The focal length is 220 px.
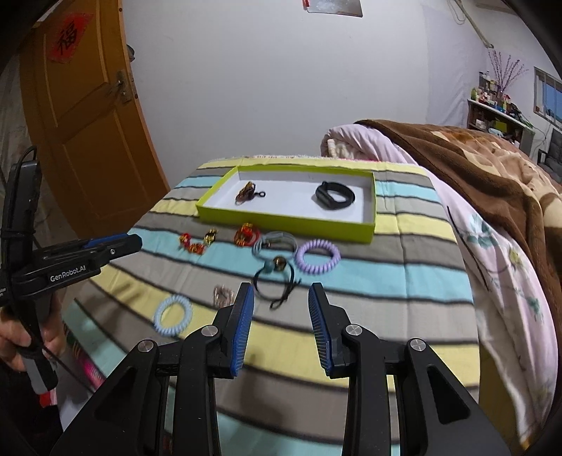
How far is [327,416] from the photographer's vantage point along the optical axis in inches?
5.01

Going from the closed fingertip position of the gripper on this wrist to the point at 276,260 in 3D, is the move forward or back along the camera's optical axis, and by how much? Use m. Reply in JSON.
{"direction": "forward", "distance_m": 0.126}

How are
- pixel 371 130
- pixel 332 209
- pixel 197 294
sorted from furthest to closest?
1. pixel 371 130
2. pixel 332 209
3. pixel 197 294

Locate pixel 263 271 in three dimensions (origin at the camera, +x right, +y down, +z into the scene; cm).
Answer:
(-1.9, 4.3, 25.8)

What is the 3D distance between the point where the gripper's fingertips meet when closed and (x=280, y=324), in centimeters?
9.1

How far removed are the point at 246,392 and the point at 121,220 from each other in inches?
56.73

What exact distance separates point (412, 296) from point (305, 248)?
0.469 ft

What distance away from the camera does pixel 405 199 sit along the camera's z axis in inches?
12.61

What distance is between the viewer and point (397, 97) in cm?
118.3

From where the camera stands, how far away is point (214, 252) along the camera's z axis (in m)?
0.29

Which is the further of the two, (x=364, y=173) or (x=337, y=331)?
(x=364, y=173)

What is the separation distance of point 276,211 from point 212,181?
213 millimetres

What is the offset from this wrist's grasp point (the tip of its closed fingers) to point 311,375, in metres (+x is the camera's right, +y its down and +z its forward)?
(0.027, 0.086, 0.031)

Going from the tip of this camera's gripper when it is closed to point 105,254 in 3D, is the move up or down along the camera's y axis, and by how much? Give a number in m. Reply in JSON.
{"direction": "up", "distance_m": 0.020}

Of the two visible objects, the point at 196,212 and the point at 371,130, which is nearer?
the point at 196,212

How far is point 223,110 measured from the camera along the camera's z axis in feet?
3.72

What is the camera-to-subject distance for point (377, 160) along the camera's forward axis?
0.56 metres

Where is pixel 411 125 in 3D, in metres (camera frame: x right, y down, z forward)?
(0.501, -0.420, 0.628)

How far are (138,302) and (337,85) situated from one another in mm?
1491

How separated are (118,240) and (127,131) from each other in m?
1.02

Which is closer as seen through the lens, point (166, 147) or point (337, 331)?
point (337, 331)

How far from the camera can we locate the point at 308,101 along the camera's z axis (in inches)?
46.21

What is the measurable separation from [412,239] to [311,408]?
238mm

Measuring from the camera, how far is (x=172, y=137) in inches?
46.38

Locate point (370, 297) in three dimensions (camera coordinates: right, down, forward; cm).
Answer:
(9.7, 6.6, 21.0)

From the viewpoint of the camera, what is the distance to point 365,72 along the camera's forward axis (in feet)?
3.46

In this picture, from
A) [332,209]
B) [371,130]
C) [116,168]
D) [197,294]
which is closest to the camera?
[197,294]
